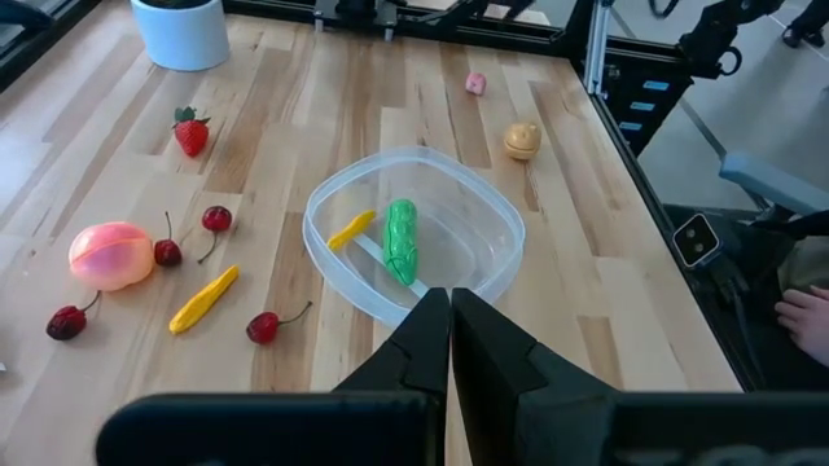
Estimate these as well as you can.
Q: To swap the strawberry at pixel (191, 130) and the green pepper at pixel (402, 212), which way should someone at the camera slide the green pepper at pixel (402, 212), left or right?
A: left
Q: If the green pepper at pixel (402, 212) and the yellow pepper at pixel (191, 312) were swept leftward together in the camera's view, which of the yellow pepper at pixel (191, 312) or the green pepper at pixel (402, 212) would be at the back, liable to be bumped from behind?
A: the green pepper
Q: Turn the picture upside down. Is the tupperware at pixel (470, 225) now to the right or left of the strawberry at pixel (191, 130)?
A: left
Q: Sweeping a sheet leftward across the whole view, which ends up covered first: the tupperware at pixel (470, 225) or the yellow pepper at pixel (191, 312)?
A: the tupperware
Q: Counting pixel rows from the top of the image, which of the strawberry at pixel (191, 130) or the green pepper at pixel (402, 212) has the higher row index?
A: the green pepper
